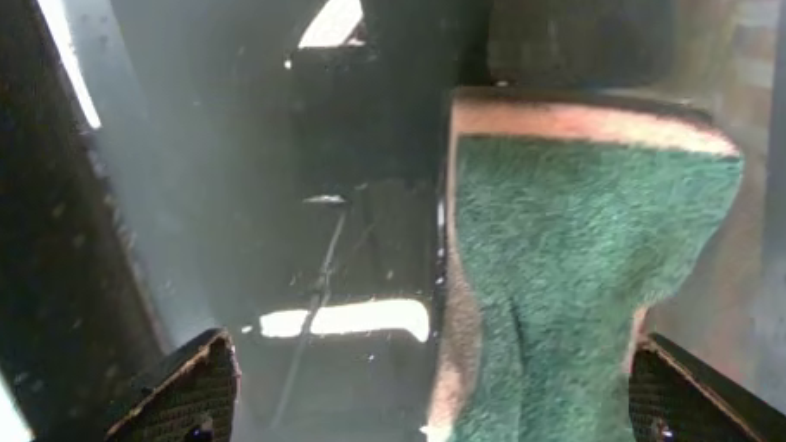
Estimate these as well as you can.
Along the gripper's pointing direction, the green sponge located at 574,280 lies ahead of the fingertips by 1.7 cm.
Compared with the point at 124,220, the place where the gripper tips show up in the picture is lower.
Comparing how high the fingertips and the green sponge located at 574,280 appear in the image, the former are lower.
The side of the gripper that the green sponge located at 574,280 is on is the right.
